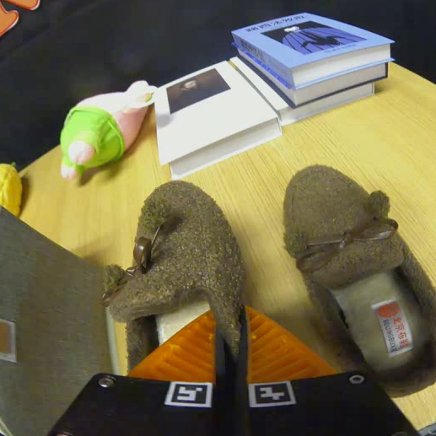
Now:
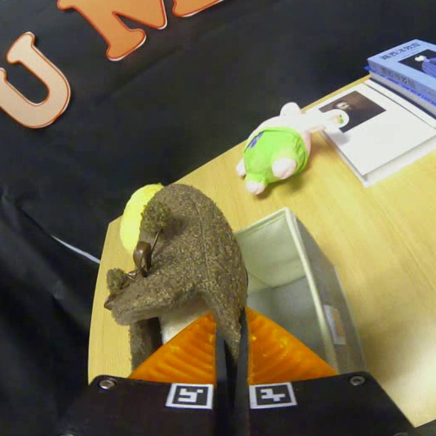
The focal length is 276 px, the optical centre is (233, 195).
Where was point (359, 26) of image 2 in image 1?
[249, 0]
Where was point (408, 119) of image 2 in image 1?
[251, 99]
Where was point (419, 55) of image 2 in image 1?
[293, 26]
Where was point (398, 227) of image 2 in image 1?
hidden
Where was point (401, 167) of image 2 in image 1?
[220, 158]
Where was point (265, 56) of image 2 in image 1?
[130, 30]
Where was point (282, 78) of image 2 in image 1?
[146, 55]
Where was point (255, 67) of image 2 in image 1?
[117, 43]
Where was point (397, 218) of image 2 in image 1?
hidden
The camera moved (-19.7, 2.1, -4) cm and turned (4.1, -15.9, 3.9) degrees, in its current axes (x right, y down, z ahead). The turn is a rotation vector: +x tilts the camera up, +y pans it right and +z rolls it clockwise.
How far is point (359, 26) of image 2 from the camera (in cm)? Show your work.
Match in image 1: (249, 0)
Lens distortion: too large to triangulate
Depth by eye ≈ 55.2 cm
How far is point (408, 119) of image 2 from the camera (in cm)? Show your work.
Match in image 1: (251, 99)
Lens distortion: too large to triangulate
Depth by eye ≈ 40.8 cm
